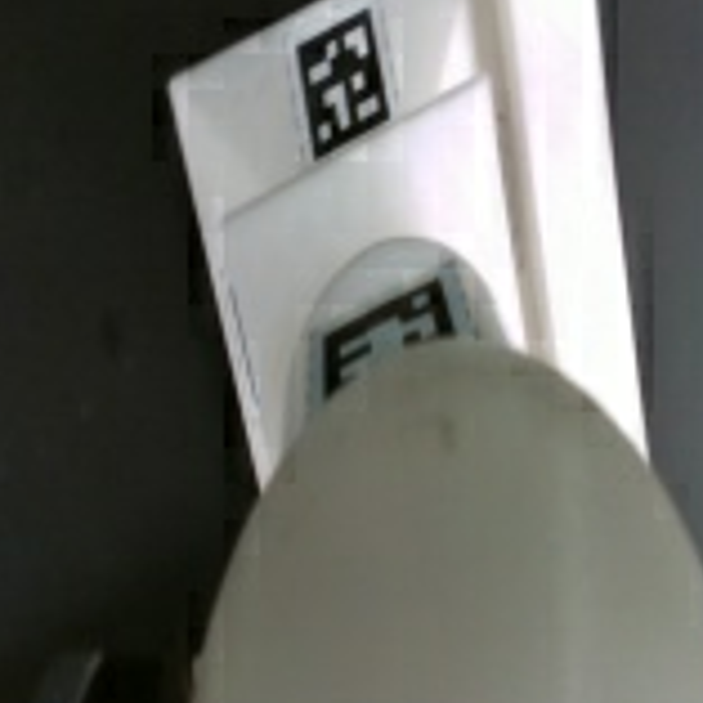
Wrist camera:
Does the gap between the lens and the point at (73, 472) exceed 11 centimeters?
yes
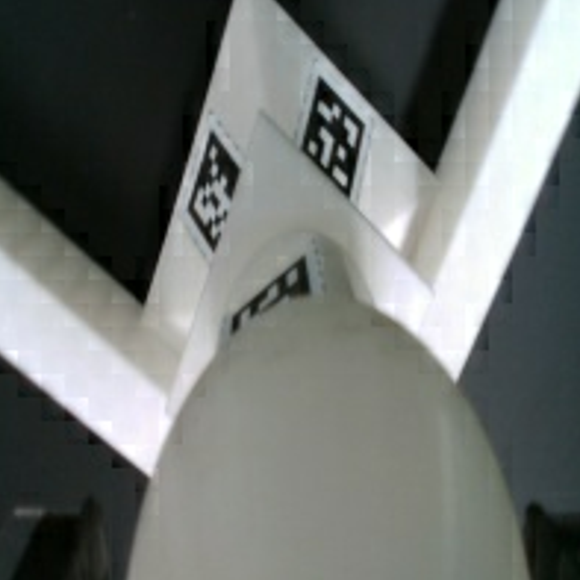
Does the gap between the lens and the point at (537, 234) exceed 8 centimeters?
yes
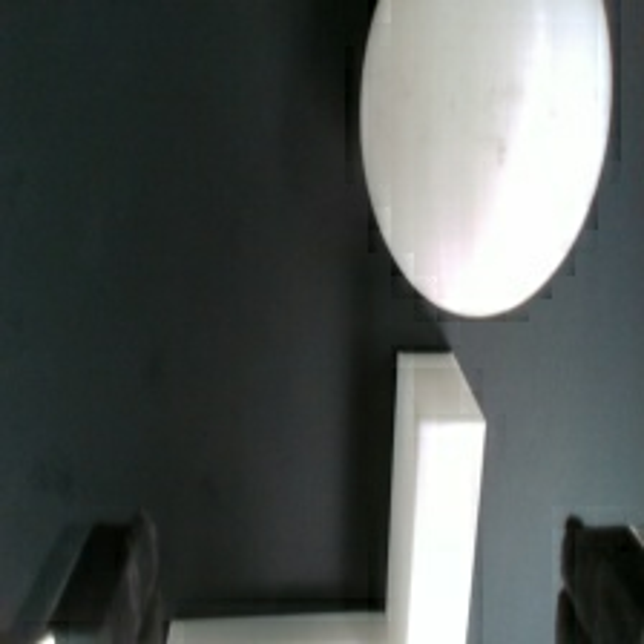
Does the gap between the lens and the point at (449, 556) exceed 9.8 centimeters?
yes
